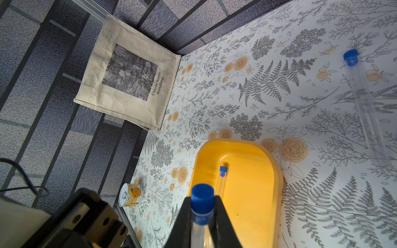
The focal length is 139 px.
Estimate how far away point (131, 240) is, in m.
0.47
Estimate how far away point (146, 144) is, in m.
0.64
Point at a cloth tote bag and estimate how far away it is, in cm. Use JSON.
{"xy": [129, 75], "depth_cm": 55.4}
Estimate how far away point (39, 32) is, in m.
0.48
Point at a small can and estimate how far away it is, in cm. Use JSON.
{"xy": [131, 194], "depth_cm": 49.3}
